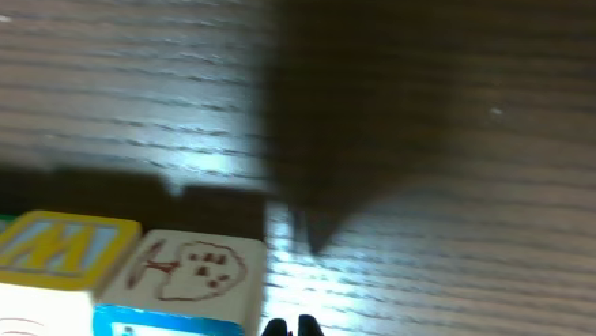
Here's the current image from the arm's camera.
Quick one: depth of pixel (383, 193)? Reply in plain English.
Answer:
Approximately 10.1 centimetres.
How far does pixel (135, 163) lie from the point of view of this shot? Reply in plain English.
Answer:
Estimated at 10.3 centimetres.
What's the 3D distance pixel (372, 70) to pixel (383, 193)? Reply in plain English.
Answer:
It comes to 2.8 centimetres.
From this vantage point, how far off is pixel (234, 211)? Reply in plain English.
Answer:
The depth is 10.6 centimetres.
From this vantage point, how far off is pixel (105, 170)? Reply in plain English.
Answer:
Looks like 10.5 centimetres.
